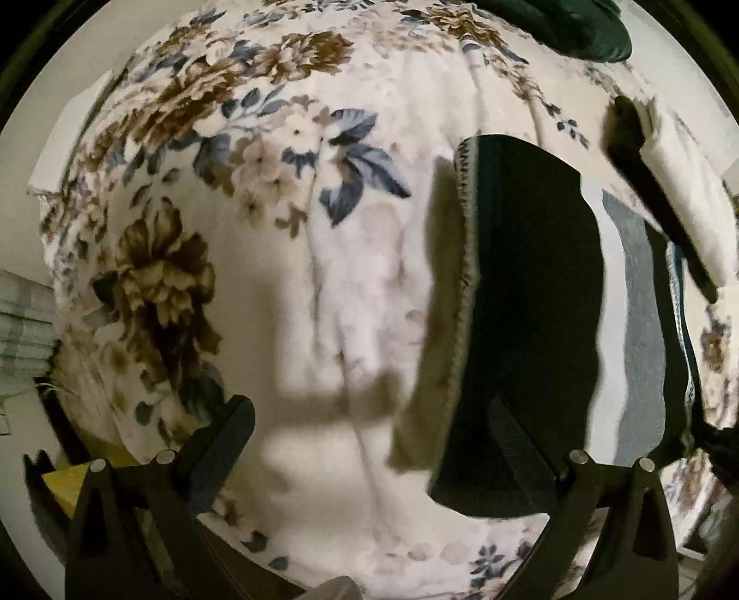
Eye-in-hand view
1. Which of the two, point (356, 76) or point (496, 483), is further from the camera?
Point (356, 76).
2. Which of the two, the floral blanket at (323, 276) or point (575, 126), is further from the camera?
Point (575, 126).
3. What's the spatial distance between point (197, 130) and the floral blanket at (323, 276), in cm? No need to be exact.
20 cm.
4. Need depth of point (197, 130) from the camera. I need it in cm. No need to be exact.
19 cm.
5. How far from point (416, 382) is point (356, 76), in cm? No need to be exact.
28 cm.
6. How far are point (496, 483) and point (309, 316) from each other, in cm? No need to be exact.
14 cm.
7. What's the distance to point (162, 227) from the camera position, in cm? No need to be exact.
19 cm.
